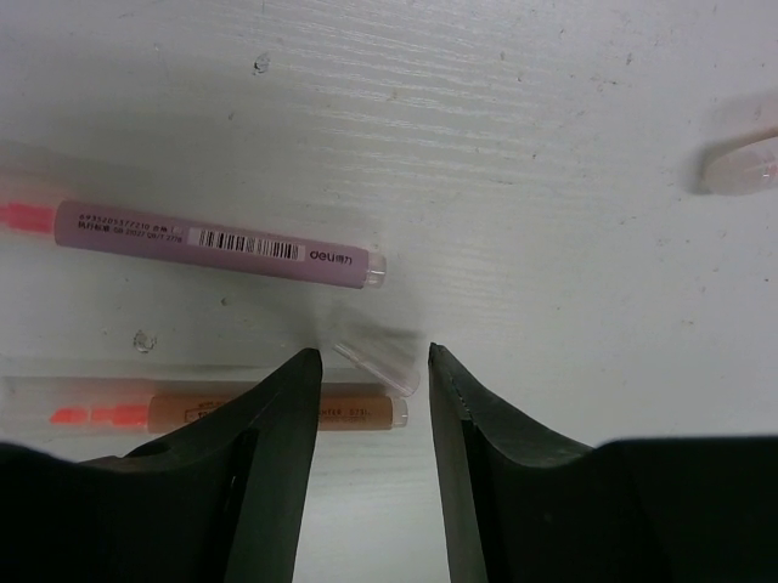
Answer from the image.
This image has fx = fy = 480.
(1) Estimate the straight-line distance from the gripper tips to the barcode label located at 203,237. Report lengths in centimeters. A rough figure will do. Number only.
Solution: 6
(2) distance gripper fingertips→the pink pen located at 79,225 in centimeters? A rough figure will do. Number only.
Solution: 9
